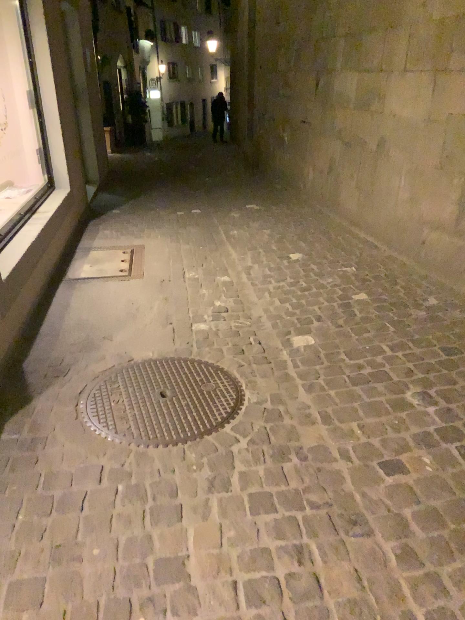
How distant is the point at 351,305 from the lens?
3.15 meters

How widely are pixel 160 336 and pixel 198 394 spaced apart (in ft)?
2.06

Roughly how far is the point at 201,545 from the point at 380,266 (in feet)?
8.63

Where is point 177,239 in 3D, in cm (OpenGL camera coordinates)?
(-48, 56, -450)

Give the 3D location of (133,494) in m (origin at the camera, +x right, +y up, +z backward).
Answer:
(-0.34, -0.66, -1.78)

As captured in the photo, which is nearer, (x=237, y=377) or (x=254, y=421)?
(x=254, y=421)

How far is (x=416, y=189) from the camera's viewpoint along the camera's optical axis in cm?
361

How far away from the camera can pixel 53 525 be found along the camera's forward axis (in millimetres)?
1656

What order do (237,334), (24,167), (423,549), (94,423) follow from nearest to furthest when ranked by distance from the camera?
(423,549) → (94,423) → (237,334) → (24,167)

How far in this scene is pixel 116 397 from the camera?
7.59ft

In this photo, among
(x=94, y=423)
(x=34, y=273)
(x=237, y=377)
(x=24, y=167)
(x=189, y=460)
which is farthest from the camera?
(x=24, y=167)

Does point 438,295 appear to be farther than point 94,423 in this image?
Yes

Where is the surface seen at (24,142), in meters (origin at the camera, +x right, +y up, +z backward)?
(-1.52, 1.17, -3.77)

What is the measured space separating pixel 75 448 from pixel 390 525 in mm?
1174

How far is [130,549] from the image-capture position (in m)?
1.57

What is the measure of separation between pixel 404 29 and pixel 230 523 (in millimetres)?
3538

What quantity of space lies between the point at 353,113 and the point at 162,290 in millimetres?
2476

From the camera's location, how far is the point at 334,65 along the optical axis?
495cm

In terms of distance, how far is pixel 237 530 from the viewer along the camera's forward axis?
1637mm

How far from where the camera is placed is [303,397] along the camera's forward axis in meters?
2.30

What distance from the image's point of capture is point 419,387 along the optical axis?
90.1 inches

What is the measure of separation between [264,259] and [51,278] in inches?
62.1

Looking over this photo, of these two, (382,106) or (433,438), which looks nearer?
(433,438)
